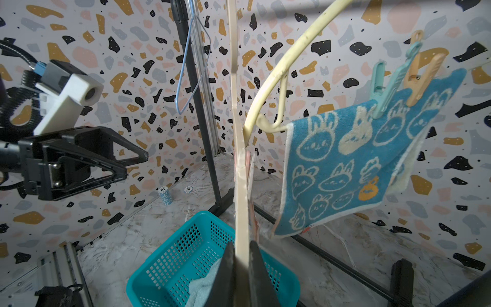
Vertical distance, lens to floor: 556 mm
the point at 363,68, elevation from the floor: 454 mm
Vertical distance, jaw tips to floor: 462 mm
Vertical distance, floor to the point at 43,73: 536 mm
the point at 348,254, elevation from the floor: 0 mm
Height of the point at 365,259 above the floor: 0 mm
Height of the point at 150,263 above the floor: 98 mm
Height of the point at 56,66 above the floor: 542 mm
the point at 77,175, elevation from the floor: 427 mm
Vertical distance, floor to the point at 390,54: 484 mm
